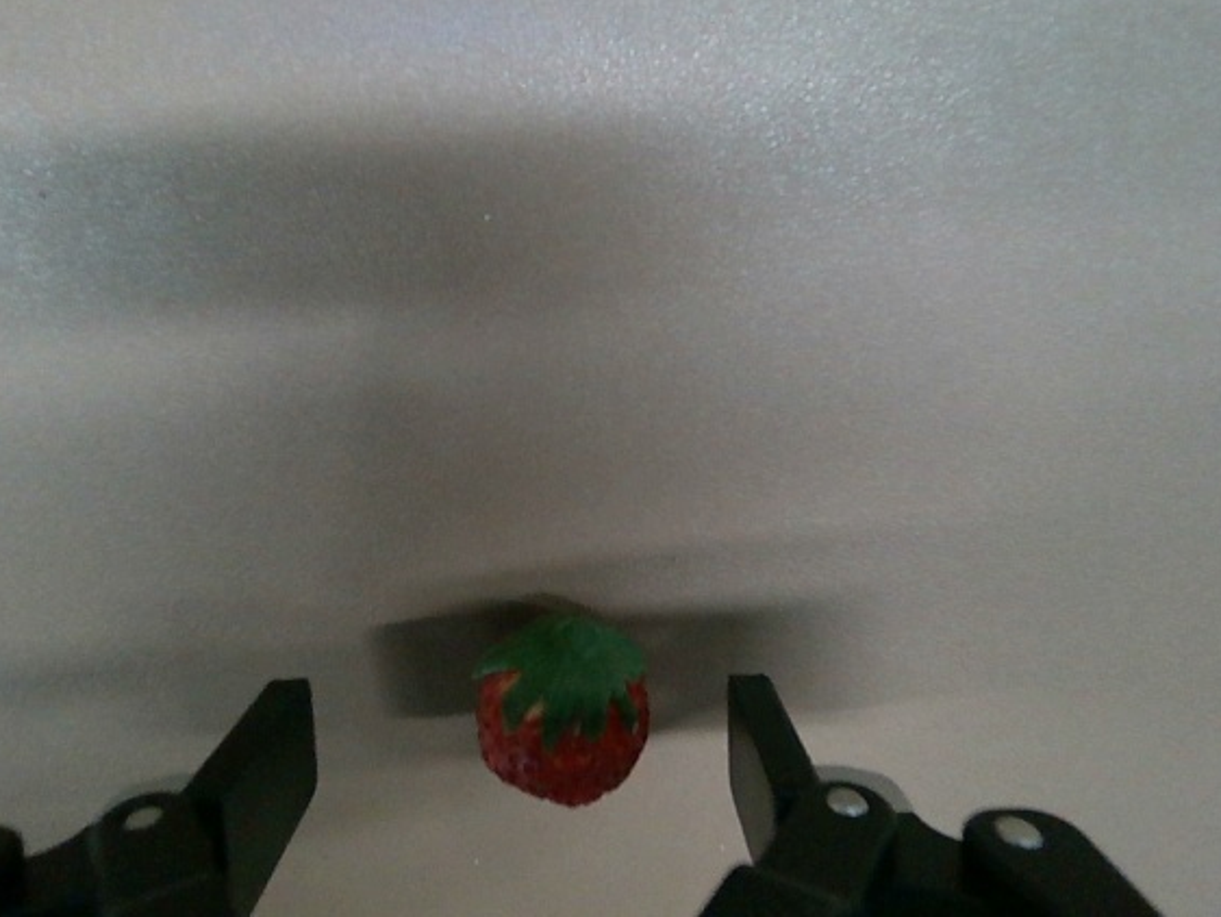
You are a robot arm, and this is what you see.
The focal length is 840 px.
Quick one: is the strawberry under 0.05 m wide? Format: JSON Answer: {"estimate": true}
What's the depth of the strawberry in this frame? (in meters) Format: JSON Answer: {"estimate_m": 0.146}
